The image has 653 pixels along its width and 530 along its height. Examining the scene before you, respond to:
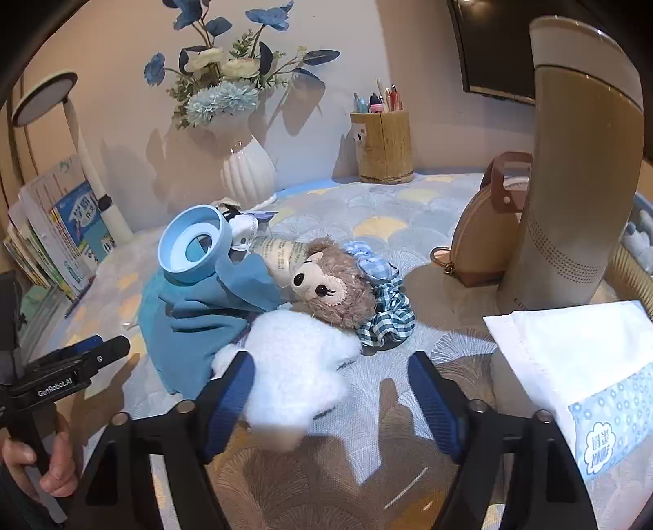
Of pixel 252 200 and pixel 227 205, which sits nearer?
pixel 227 205

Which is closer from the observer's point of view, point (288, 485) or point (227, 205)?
point (288, 485)

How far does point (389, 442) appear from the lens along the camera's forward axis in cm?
11.1

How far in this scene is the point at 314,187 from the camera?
1.334ft

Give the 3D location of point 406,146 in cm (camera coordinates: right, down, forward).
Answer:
(11.3, -20.7, 31.2)

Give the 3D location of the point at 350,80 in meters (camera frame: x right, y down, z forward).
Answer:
(0.035, -0.333, 0.301)

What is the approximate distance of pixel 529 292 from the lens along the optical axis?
114 mm

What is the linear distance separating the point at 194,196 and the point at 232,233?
0.34m

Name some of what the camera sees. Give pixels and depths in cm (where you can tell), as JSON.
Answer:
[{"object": "round tan bag", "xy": [486, 237], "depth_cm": 15.0}, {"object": "brown bear toy", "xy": [327, 285], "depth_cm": 14.1}, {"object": "checked scrunchie", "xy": [388, 314], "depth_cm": 14.0}, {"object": "wooden pen holder", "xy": [384, 147], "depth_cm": 30.7}, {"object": "white fluffy plush", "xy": [294, 367], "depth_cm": 11.7}, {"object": "tissue pack", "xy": [580, 367]}]

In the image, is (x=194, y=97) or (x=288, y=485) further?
(x=194, y=97)

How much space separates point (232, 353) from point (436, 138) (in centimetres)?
45.8

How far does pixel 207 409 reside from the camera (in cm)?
7.1

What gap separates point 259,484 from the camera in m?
0.10

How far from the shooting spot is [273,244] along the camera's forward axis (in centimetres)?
19.6

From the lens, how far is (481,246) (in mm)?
154

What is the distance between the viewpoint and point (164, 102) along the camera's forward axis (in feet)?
0.95

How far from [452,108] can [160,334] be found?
1.706ft
